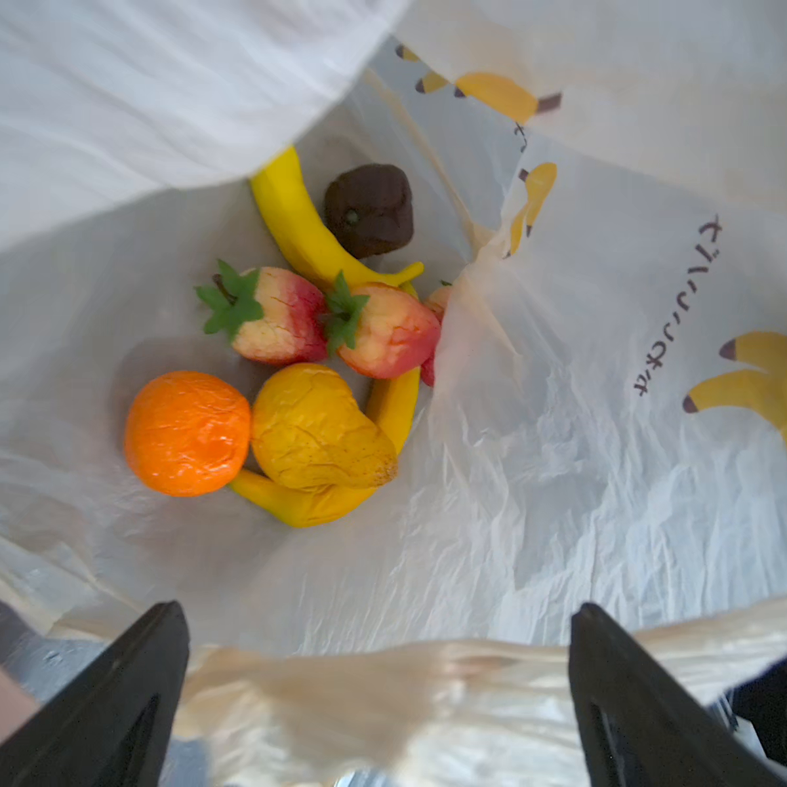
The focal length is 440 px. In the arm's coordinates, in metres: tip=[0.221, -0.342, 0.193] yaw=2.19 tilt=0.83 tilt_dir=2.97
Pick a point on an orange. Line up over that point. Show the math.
Orange: at (188, 427)
Going straight down, the gripper lands at: (160, 505)
Error right in the picture ≈ 0.002 m
Error up in the picture ≈ 0.039 m
Picture right, in the arm's axes = (cos(yaw), sin(yaw)) = (cos(2.19), sin(2.19)) = (-0.580, 0.814)
Picture up, in the arm's axes = (-sin(yaw), cos(yaw)) = (-0.814, -0.580)
Move = error right × picture right + error up × picture up = 0.002 × (-0.580, 0.814) + 0.039 × (-0.814, -0.580) = (-0.033, -0.021) m
Target = tip + move = (0.221, -0.342) + (-0.033, -0.021) = (0.188, -0.363) m
Length of the move = √((-0.033)² + (-0.021)²) = 0.039 m
Lined up before the move (within 0.02 m)? 0.039 ≥ 0.02, so no
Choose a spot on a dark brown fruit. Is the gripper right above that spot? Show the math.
Dark brown fruit: at (367, 195)
Going straight down, the gripper lands at: (160, 505)
Error right in the picture ≈ 0.097 m
Error up in the picture ≈ 0.168 m
Picture right, in the arm's axes = (cos(yaw), sin(yaw)) = (cos(2.19), sin(2.19)) = (-0.580, 0.814)
Picture up, in the arm's axes = (-sin(yaw), cos(yaw)) = (-0.814, -0.580)
Move = error right × picture right + error up × picture up = 0.097 × (-0.580, 0.814) + 0.168 × (-0.814, -0.580) = (-0.193, -0.018) m
Target = tip + move = (0.221, -0.342) + (-0.193, -0.018) = (0.028, -0.360) m
Length of the move = √((-0.193)² + (-0.018)²) = 0.194 m
Lined up (within 0.02 m)? 0.194 ≥ 0.02, so no
